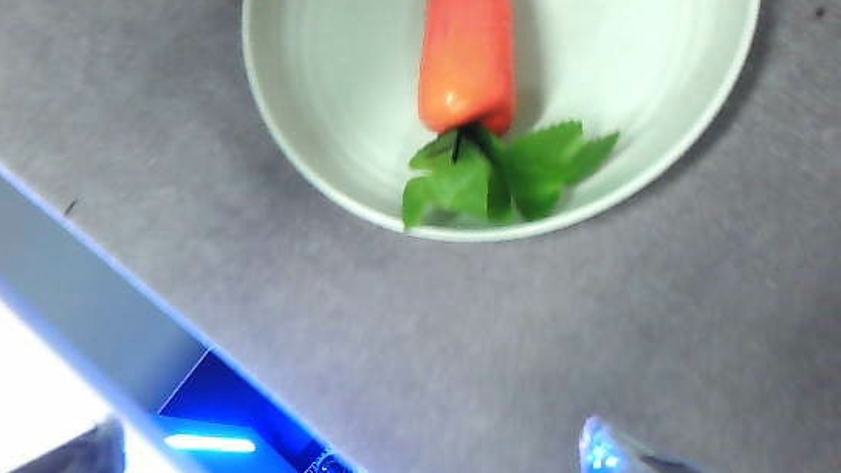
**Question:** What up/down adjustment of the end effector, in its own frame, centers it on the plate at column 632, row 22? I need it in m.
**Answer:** Up by 0.076 metres.

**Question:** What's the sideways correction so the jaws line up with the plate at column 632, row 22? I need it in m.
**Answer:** Right by 0.110 metres.

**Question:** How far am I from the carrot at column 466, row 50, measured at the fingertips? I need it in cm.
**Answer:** Approximately 17.9 centimetres.

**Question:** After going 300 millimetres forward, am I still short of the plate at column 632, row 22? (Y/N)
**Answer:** N.

